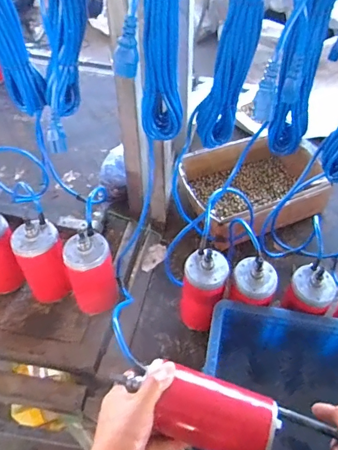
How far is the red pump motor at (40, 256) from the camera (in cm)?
72.6
